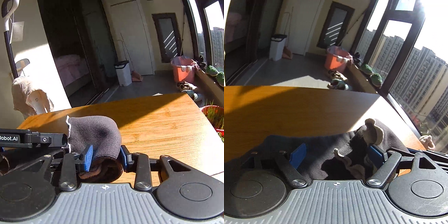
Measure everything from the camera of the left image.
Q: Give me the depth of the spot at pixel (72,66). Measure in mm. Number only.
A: 2026
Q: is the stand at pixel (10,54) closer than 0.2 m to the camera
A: No
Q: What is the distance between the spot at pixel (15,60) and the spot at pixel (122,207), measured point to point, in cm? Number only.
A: 92.1
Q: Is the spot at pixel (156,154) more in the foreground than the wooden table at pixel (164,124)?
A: Yes
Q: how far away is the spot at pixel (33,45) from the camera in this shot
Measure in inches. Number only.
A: 28.2
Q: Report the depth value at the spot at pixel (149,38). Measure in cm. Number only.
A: 203.3
